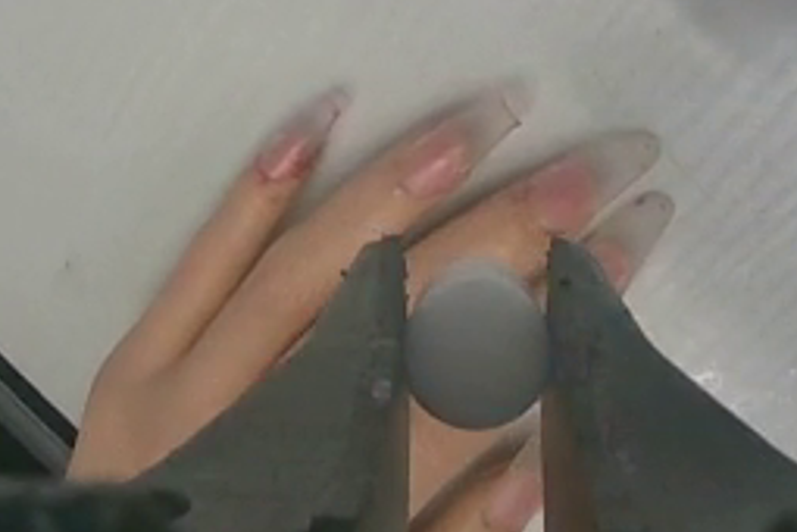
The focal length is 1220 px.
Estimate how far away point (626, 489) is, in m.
0.076
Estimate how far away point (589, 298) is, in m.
0.120
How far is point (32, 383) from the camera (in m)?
0.303
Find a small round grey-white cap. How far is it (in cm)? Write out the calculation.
Pixel: (473, 327)
Endpoints: (423, 295), (529, 401)
Apparent size = √((529 - 423)² + (401 - 295)²) = 150 px
Physical size ≈ 1.6 cm
Depth = focal length · physical size / apparent size = 1220 · 1.6 / 150 = 13.0 cm
